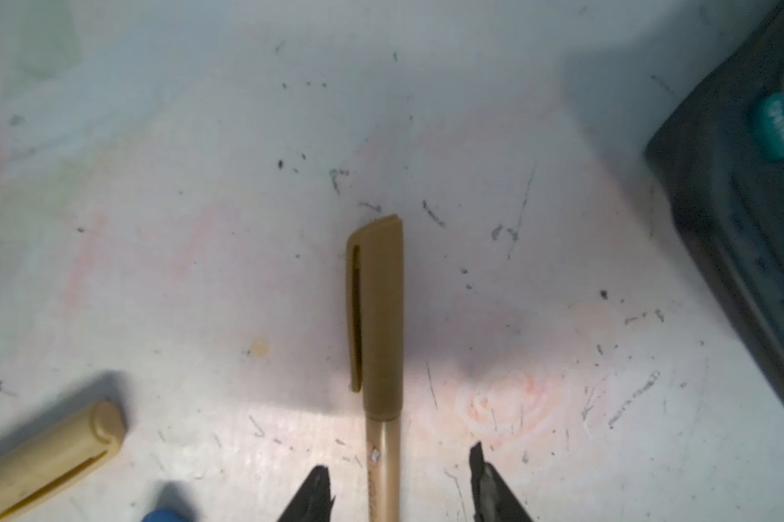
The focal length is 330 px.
Question: What is the longest dimension of the brown pen cap located at (375, 243) (m)? Answer in a sentence.
Answer: It measures roughly 0.058 m.

